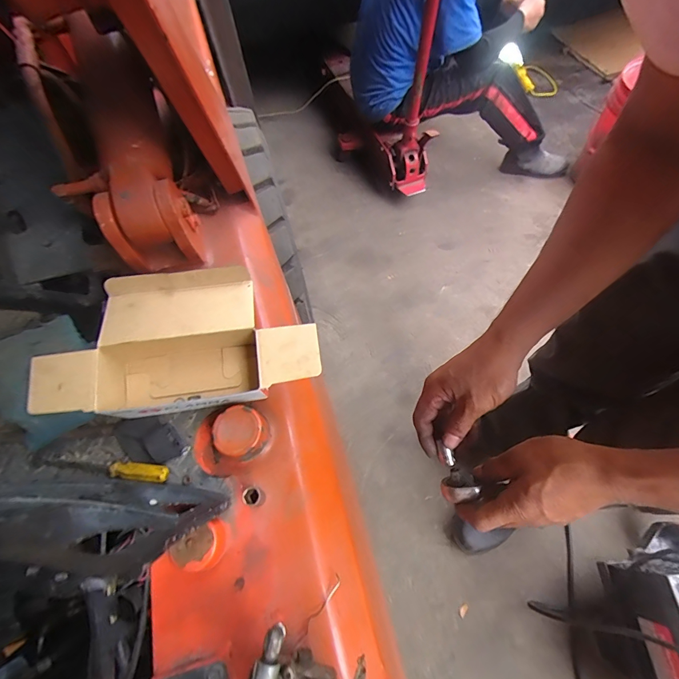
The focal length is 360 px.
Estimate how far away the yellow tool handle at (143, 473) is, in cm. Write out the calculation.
Opposite edges: (109, 468), (169, 475)
Physical size ~ 6.9 cm
Size in pixels = sqrt((169 - 109)**2 + (475 - 468)**2) = 60 px
Distance = focal length * physical size / size in pixels = 360 * 6.9 / 60 = 41.4 cm
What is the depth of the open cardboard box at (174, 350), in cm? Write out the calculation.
Opposite edges: (31, 359), (317, 333)
Physical size ~ 34.5 cm
Size in pixels = sqrt((317 - 31)**2 + (359 - 333)**2) = 287 px
Distance = focal length * physical size / size in pixels = 360 * 34.5 / 287 = 43.3 cm
